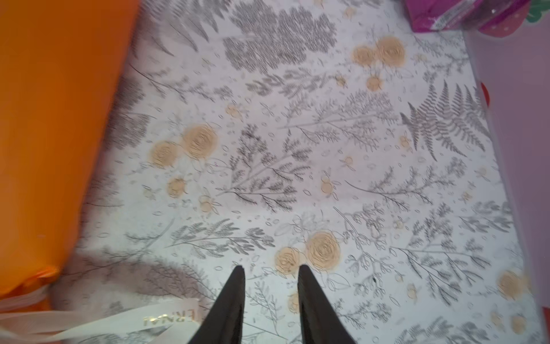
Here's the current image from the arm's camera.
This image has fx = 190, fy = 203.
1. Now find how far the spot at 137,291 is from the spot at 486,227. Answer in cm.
~40.0 centimeters
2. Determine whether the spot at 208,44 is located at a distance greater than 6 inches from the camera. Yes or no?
yes
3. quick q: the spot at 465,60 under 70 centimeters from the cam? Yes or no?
yes
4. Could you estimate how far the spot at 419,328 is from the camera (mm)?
~207 millimeters
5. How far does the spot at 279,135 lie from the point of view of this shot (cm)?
~23.3 centimeters
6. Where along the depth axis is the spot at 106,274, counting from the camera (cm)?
~19.3 centimeters
